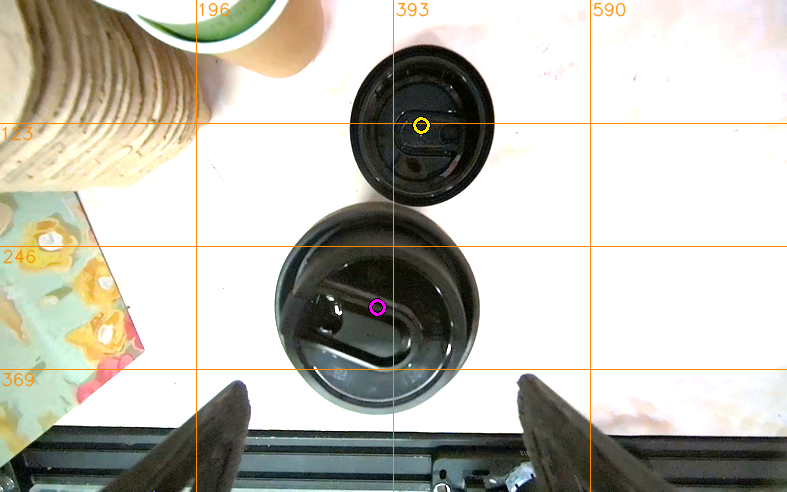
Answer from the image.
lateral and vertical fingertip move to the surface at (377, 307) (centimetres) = left 0.3, up 1.9
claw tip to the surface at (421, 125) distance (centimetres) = 15.6
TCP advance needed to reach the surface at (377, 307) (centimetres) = 1.9
